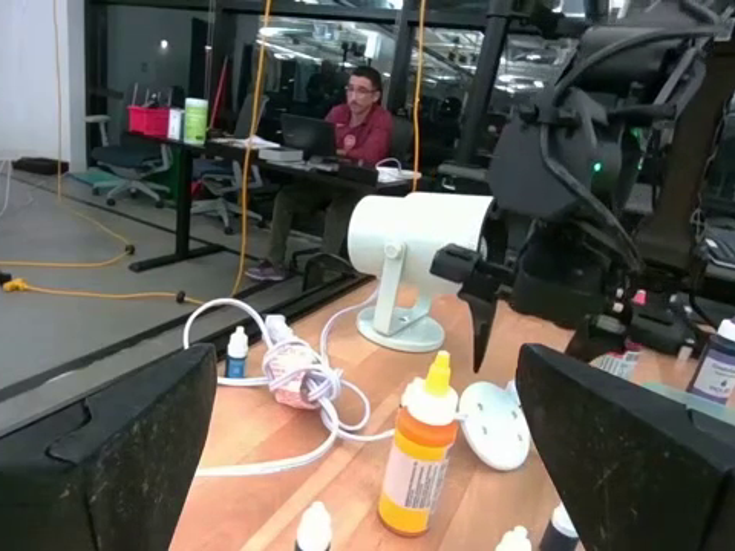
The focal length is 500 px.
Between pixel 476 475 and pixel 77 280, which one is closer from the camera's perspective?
pixel 476 475

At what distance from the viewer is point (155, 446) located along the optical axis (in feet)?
0.238

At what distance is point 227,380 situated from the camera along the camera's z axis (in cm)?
42.0

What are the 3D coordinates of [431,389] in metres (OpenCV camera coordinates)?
(0.036, 0.066, 0.289)

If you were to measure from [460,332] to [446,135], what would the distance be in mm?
2406

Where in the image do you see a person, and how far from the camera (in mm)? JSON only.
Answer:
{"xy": [359, 114], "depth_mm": 2474}

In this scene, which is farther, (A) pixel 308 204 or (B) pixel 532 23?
(A) pixel 308 204

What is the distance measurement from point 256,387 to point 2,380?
180.3cm

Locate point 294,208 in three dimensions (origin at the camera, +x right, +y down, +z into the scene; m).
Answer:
(-0.393, -0.354, 2.630)

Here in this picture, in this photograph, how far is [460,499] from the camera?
0.347 m

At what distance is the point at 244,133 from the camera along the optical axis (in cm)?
277.1

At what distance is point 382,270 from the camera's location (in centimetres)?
53.7

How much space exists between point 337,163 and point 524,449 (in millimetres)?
2008

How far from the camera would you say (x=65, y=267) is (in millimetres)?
2708

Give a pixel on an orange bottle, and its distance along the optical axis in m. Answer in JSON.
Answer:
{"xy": [421, 444], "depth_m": 0.286}

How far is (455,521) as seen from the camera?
1.069 feet

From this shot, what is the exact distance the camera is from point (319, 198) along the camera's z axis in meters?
2.518

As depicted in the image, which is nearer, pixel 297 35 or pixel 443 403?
pixel 443 403

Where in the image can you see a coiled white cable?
(329, 387)

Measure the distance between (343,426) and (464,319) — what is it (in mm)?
332
